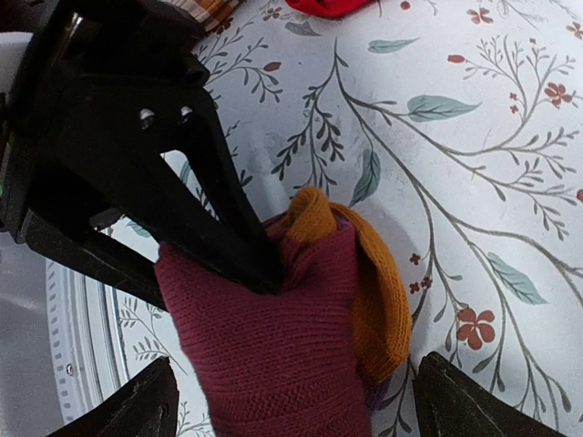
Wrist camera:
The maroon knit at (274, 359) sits 2.9 centimeters from the gripper's fingertips.
